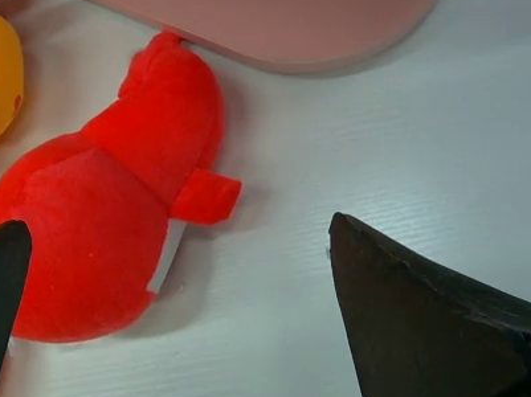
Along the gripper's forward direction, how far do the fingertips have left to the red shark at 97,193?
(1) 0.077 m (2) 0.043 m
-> 1
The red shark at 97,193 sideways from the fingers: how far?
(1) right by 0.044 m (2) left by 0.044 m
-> 2
